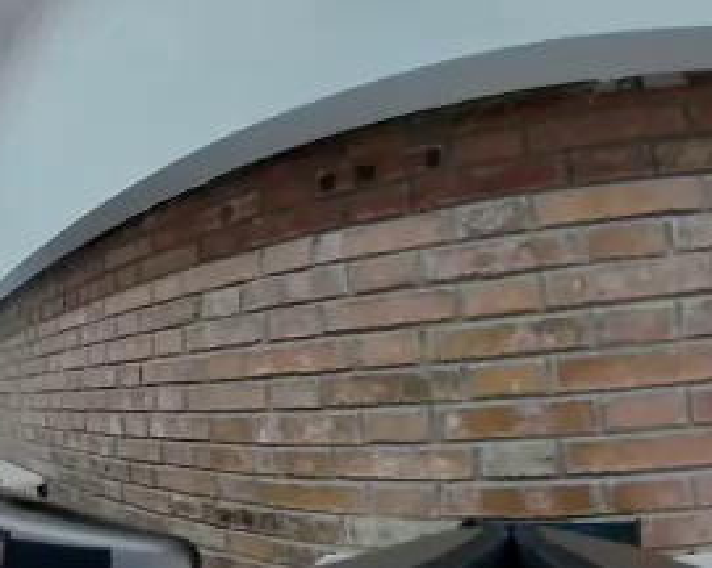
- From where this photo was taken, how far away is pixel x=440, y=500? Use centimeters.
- 53.9 centimeters.
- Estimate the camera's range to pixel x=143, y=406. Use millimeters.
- Around 956 millimeters.
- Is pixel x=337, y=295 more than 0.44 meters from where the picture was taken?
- Yes.
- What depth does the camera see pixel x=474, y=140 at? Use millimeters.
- Roughly 591 millimeters from the viewpoint.
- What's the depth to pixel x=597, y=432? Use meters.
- I'd say 0.433 meters.
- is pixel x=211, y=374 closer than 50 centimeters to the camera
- No.
